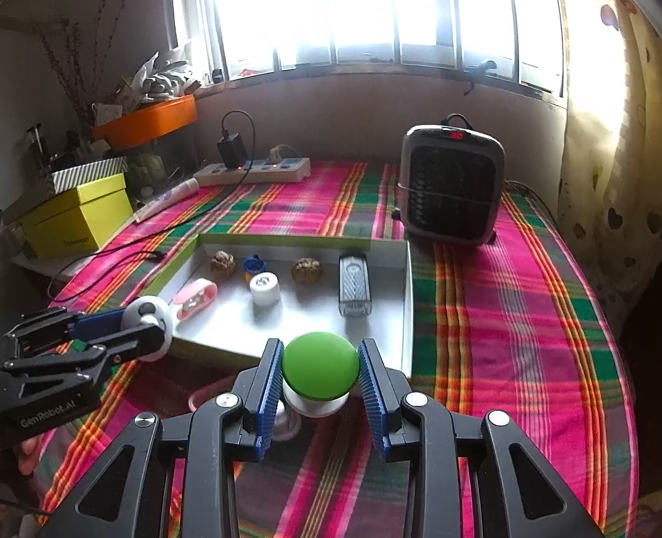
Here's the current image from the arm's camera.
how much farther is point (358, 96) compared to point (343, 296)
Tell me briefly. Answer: 29.5 cm more distance.
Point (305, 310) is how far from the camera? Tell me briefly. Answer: Around 24.7 cm.
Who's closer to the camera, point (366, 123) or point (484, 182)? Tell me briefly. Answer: Point (484, 182) is nearer the lens.
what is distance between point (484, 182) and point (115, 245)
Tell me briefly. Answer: Somewhere around 55.2 cm.
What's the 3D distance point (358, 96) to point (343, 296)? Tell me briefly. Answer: Estimated: 49.8 cm.
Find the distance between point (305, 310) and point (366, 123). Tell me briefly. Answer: It's about 48.2 cm.
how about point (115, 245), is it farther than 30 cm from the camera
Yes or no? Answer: yes
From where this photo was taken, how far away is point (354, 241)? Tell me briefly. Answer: Close to 27.2 cm.
